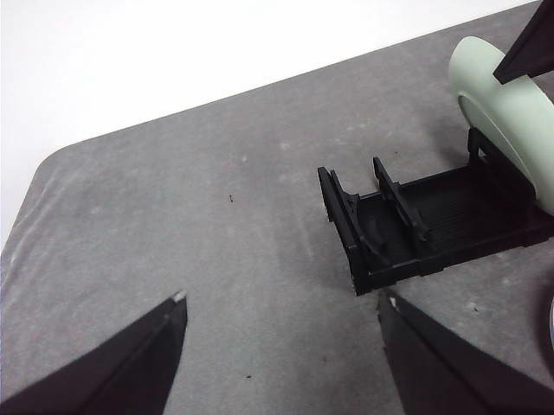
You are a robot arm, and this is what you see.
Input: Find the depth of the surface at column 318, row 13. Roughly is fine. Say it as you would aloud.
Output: sixty-eight centimetres
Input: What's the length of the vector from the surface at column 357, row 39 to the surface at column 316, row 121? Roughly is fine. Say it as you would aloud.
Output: twenty-one centimetres
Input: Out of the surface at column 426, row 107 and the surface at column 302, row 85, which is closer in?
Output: the surface at column 426, row 107
